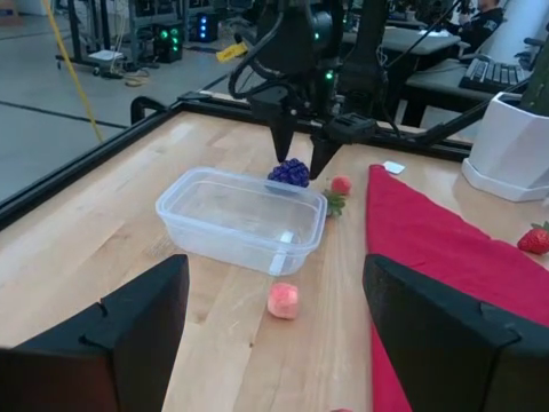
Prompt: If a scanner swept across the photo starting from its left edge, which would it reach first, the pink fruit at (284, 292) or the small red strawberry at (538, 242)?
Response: The pink fruit.

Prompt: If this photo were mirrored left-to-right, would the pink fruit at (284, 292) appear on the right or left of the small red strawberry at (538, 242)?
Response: Right.

